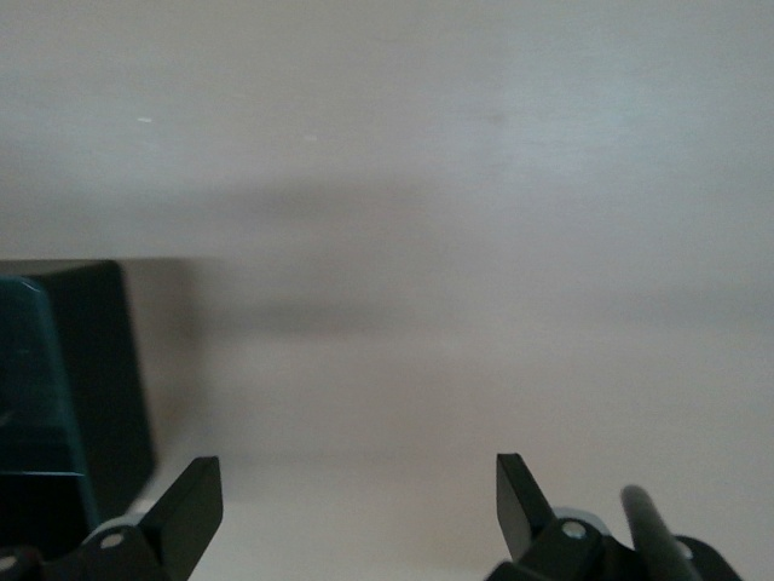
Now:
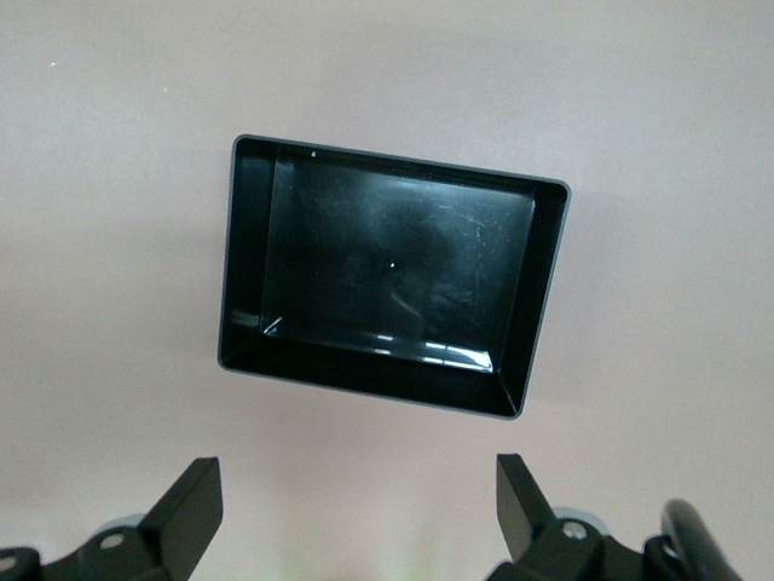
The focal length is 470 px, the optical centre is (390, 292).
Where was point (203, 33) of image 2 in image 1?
[368, 58]
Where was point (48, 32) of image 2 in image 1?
[137, 83]
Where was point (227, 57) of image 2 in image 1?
[407, 90]
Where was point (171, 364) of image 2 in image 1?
[340, 506]
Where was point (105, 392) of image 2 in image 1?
[253, 545]
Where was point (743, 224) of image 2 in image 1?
out of view
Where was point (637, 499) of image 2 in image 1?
out of view
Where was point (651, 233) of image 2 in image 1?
out of view
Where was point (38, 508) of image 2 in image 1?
out of view
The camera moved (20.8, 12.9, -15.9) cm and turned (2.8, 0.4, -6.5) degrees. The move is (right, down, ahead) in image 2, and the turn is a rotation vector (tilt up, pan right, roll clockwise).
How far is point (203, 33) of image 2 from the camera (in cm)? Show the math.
In image 1: (368, 58)
Lens distortion: small
Without the rotation = (368, 58) rotated by (-2.8, -0.4, 6.5) degrees = (390, 85)
Parallax in x = 390 − 203 = 187 px
Pixels from centre = 390 − 390 = 0 px
Depth = (focal length × move right − pixels from centre × move ahead) ÷ parallax = (470 × 20.8 − 0 × (-15.9)) ÷ 187 = (9776 − 0) ÷ 187 = 9776 ÷ 187 = 52.3 cm
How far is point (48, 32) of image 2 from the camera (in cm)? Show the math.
In image 1: (137, 83)
Lens distortion: small
Without the rotation = (137, 83) rotated by (-2.8, -0.4, 6.5) degrees = (162, 82)
Parallax in x = 162 − 48 = 114 px
Pixels from centre = 162 − 390 = -228 px
Depth = (focal length × move right − pixels from centre × move ahead) ÷ parallax = (470 × 20.8 − (-228) × (-15.9)) ÷ 114 = (9776 − 3625.2) ÷ 114 = 6150.8 ÷ 114 = 54.0 cm
